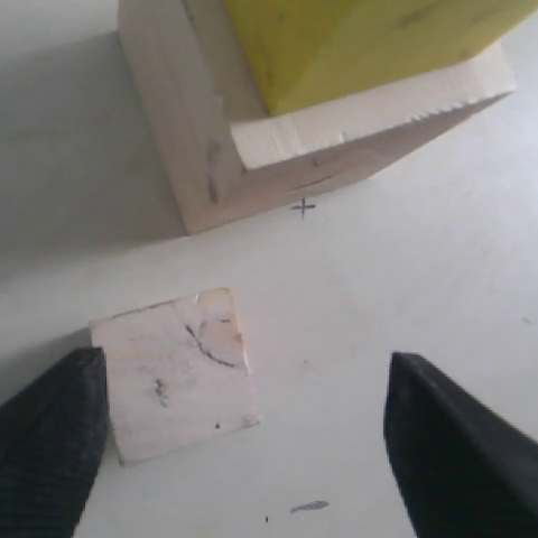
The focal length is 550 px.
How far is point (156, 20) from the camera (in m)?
0.15
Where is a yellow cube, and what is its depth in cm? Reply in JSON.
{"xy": [313, 50], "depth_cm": 9.9}
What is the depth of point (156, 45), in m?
0.16
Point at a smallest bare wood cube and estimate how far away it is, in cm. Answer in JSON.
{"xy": [181, 391], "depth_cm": 14.9}
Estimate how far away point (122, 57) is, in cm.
20.0
